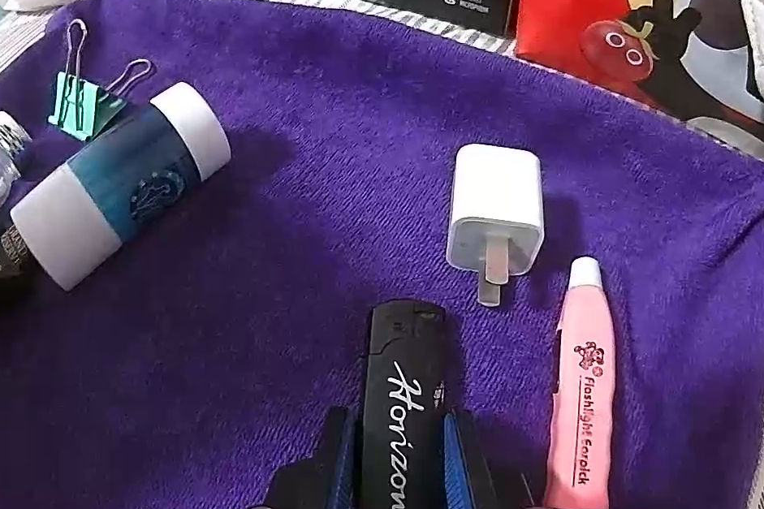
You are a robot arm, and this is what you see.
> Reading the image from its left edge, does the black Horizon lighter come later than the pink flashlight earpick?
No
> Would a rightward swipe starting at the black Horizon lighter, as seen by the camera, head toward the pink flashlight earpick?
Yes
